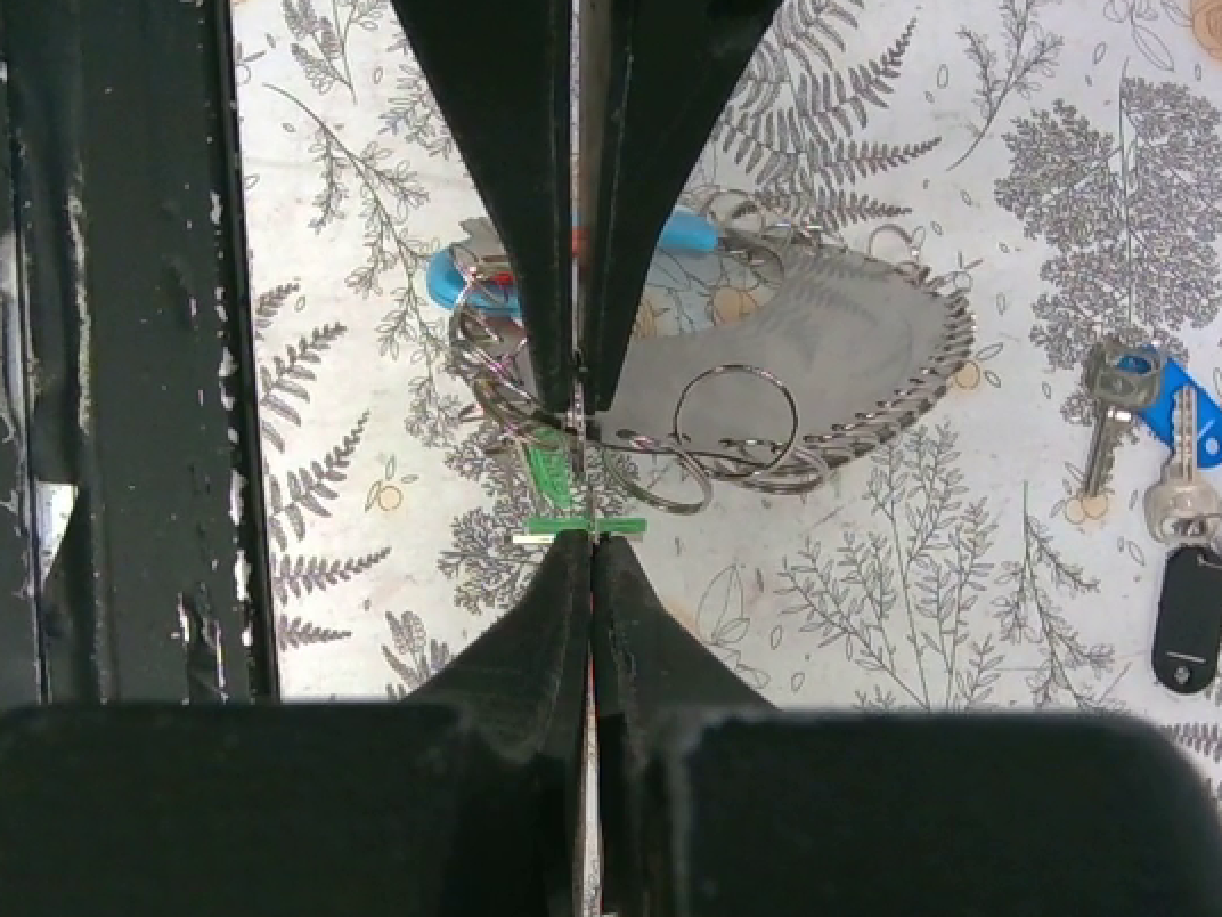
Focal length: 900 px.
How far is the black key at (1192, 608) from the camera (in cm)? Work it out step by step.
Actual size: about 4.8 cm
Edges: (1179, 692), (1202, 548)
Size in pixels = sqrt((1202 - 1179)^2 + (692 - 548)^2) = 146 px
Distance = focal length * actual size / size in pixels = 900 * 4.8 / 146 = 29.6 cm
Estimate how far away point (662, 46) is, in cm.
9.8
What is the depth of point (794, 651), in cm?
28.2
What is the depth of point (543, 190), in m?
0.115
